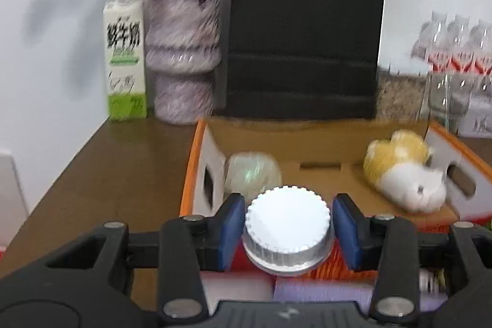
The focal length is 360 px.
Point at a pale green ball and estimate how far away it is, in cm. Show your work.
Location: (251, 174)
Edges: (225, 177), (281, 177)
Size in pixels = 281 - 225 = 56 px
True size ≈ 6.4 cm
Depth = focal length × true size / size in pixels = 360 × 6.4 / 56 = 41.1 cm
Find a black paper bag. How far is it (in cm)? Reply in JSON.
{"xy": [306, 31], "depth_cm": 59.1}
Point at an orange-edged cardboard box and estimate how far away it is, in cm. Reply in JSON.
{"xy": [196, 157], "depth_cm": 36.8}
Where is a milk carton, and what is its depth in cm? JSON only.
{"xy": [125, 65], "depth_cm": 59.1}
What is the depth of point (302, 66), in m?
0.609
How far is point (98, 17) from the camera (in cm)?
65.0
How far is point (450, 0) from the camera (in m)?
0.701
